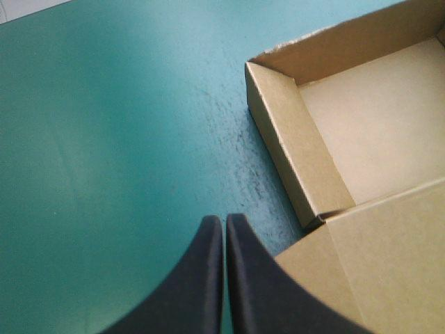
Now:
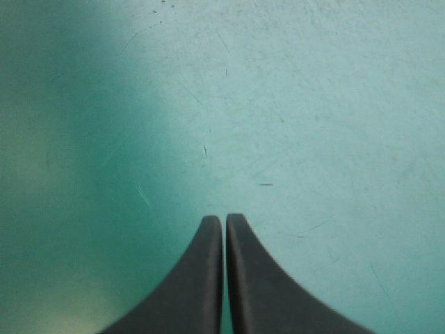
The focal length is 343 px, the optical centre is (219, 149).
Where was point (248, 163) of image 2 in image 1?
out of view
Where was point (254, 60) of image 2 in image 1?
hidden
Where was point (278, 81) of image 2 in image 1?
hidden
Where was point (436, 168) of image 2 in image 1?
out of view
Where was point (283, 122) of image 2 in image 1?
out of view
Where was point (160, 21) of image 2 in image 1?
hidden
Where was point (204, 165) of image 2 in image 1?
out of view
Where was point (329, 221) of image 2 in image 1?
out of view
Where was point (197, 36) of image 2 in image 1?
hidden
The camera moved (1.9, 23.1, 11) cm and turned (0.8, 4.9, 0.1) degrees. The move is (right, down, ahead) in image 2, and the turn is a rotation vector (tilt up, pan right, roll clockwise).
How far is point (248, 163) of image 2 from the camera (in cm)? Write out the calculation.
In image 1: out of view, so can't triangulate
Depth ~ 25.3 cm
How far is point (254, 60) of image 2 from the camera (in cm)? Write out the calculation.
In image 1: hidden, so can't triangulate
Depth ~ 28.5 cm
